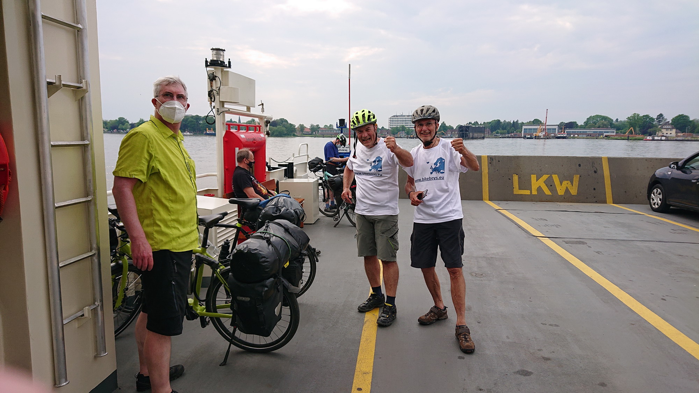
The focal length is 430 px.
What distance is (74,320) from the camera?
7.98 feet

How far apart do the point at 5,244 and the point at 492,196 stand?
415 inches

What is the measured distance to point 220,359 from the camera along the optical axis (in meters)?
3.27

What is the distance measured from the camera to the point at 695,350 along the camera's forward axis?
134 inches

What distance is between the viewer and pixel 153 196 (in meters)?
2.41

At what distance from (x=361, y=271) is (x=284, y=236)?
2.47 metres

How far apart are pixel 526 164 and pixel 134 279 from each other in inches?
397

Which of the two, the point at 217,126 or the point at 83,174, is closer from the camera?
the point at 83,174

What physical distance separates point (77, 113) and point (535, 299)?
4269 millimetres

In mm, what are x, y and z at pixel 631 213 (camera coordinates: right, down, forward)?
(6068, 362, 9312)

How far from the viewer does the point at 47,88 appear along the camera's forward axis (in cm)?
216

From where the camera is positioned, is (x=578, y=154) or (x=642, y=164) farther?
(x=578, y=154)

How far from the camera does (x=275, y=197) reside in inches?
155

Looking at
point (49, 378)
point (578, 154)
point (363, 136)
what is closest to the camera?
point (49, 378)

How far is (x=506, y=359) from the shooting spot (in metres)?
3.28

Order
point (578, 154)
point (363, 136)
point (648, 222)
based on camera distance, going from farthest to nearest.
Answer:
point (578, 154), point (648, 222), point (363, 136)

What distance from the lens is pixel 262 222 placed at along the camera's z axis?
3688 millimetres

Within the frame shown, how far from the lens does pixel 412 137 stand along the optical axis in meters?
7.25

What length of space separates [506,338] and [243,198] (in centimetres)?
367

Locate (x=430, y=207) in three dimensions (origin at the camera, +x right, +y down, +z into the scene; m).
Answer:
(0.69, 0.10, 3.68)

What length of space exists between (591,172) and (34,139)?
38.6ft

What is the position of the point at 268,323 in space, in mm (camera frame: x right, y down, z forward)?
(-542, 849, 2883)

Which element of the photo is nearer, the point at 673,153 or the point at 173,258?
the point at 173,258
